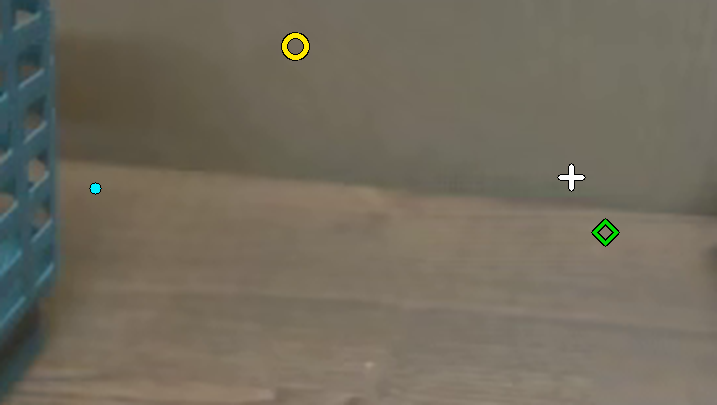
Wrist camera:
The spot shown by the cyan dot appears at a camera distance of 24.2 in.
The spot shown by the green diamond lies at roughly 22.6 in from the camera.
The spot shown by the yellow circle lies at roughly 24.4 in from the camera.
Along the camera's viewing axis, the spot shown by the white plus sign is 24.4 in out.
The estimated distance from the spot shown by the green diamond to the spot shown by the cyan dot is 13.9 in.
